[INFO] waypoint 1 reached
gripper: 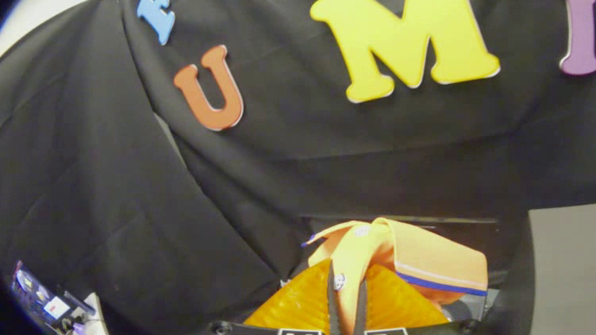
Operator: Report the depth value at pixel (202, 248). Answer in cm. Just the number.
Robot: 104.7
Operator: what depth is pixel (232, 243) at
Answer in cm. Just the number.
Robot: 113.0
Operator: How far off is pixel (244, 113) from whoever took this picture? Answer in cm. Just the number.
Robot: 77.2
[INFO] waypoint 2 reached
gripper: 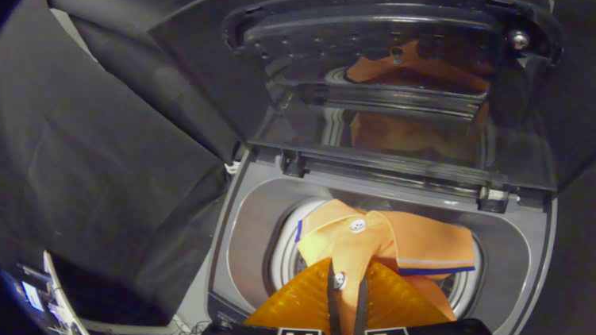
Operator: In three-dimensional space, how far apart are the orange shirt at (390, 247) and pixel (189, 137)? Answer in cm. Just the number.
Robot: 99.8
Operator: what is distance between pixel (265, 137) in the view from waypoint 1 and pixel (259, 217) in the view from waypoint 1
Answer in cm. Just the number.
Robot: 51.0
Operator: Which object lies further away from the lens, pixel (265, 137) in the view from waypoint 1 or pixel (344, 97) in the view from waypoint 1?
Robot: pixel (265, 137) in the view from waypoint 1
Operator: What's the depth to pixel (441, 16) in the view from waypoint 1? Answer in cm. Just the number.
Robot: 36.2
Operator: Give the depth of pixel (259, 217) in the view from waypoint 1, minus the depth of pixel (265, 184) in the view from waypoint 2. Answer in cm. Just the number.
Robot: 86.7
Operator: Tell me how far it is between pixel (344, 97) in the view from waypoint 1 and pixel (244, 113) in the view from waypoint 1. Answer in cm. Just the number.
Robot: 32.8
